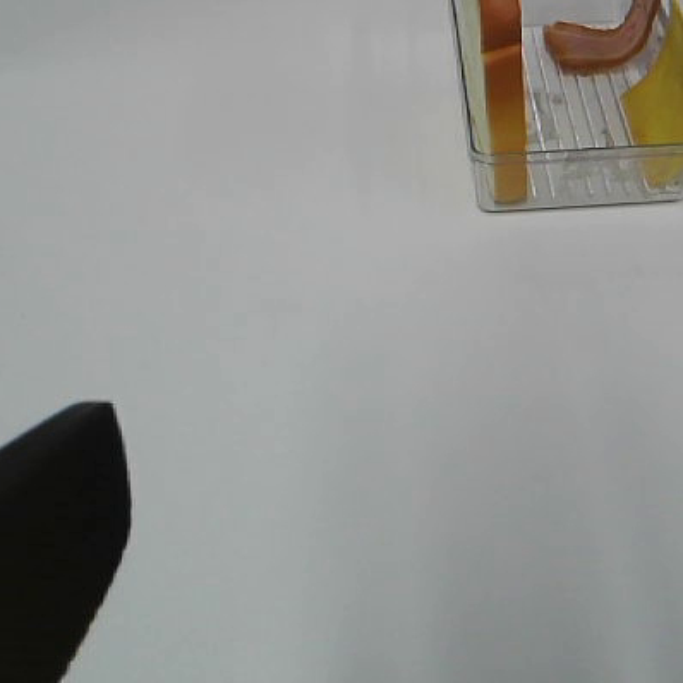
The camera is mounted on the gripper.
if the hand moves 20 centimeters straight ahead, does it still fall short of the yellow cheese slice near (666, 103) Yes.
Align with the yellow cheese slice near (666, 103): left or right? Right.
